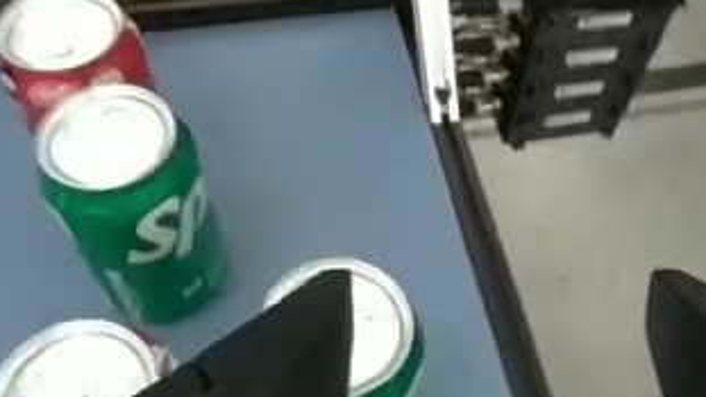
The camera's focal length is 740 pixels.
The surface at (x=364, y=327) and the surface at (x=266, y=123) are 9.7in apart.
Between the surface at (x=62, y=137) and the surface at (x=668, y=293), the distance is 11.2in.
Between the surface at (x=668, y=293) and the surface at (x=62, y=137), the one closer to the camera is the surface at (x=668, y=293).
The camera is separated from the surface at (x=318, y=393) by 3.4in.
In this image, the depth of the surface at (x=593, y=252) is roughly 51.1in.
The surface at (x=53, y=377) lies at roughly 10.5in from the camera.
